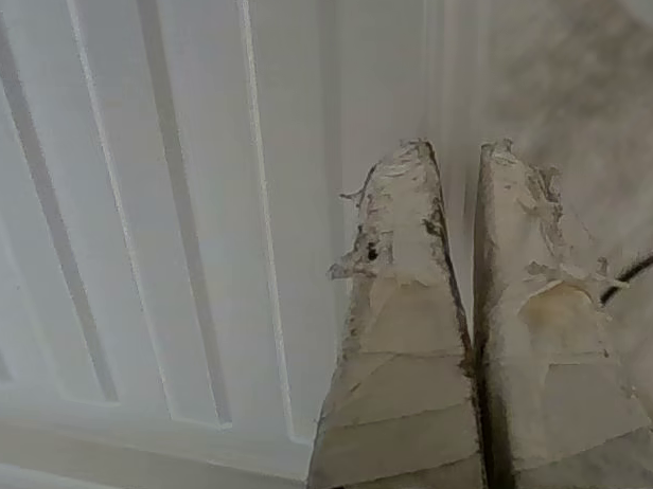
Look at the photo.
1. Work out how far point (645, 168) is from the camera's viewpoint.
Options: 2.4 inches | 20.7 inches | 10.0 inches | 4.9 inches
20.7 inches
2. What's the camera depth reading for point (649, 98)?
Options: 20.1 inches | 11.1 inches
20.1 inches
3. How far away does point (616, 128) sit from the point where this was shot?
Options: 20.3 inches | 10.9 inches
20.3 inches
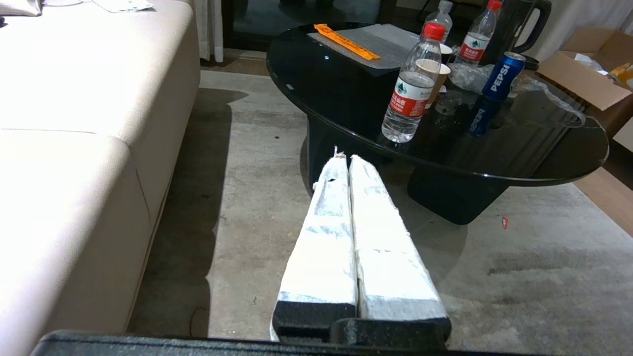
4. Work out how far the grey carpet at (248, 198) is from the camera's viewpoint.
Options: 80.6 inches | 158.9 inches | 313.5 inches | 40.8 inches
40.8 inches
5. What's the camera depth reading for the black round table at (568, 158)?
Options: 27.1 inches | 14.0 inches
27.1 inches
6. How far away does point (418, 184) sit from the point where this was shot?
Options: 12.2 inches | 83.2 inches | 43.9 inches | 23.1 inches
43.9 inches
